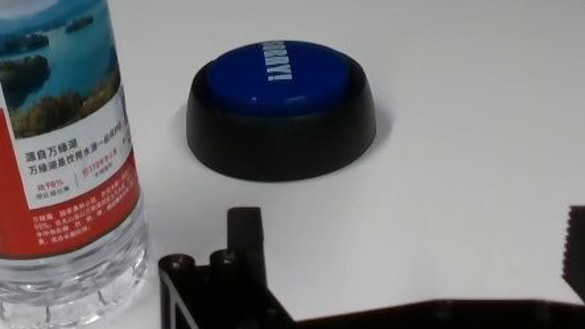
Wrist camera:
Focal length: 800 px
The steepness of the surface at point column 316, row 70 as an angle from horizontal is 10 deg.
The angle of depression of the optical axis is 32 deg.
